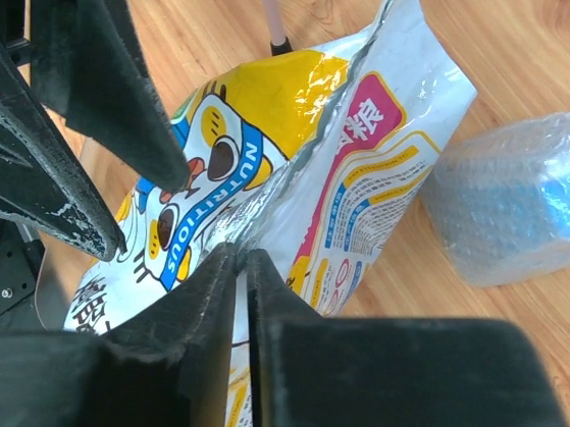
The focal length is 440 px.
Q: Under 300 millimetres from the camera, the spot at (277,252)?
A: Yes
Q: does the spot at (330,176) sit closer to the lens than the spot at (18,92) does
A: No
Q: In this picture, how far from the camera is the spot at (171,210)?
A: Approximately 238 millimetres
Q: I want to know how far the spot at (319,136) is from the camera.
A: Approximately 146 millimetres
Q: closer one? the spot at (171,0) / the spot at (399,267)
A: The spot at (399,267)
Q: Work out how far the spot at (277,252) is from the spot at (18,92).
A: Approximately 92 millimetres
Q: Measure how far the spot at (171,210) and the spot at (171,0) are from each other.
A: Approximately 320 millimetres
